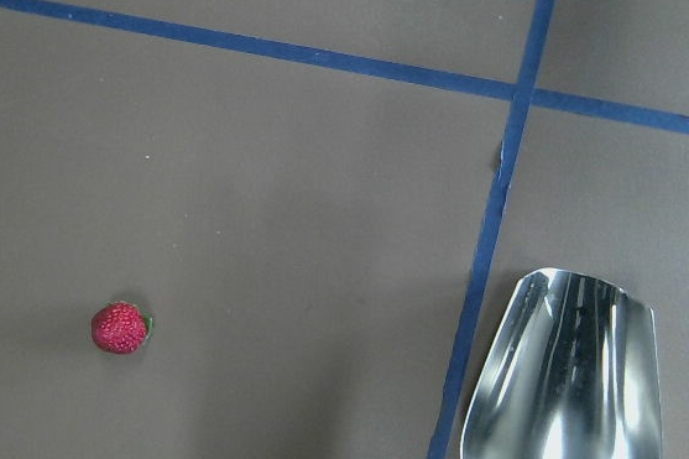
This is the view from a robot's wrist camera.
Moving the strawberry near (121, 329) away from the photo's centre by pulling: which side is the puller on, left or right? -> left
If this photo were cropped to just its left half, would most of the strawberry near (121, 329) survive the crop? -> yes
